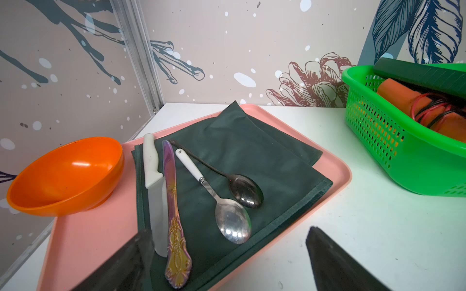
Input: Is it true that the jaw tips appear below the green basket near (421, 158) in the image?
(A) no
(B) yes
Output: B
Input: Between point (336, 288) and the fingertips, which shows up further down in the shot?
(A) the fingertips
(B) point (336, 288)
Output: B
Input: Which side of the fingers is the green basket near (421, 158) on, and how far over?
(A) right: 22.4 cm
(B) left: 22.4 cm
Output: A
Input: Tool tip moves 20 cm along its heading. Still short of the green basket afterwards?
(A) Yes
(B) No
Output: B
